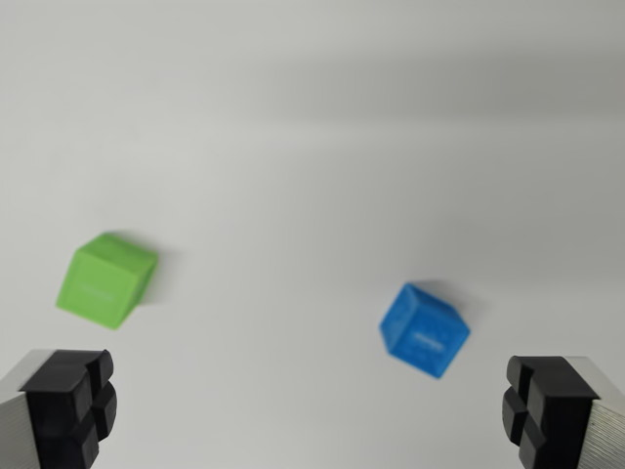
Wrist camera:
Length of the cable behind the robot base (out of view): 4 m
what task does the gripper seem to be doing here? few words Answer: Probably picking up or moving blocks
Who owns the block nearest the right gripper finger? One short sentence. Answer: I can't tell who owns it from a photo.
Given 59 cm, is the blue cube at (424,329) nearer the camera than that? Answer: yes
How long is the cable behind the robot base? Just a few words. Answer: 4 m
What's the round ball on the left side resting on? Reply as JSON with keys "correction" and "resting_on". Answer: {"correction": "the object on the left is a cube, not a round ball", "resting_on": "a plain pale surface"}
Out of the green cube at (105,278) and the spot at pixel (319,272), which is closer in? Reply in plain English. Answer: Looking at the green cube at (105,278) and the spot at pixel (319,272), what sits nearer the lens is the green cube at (105,278).
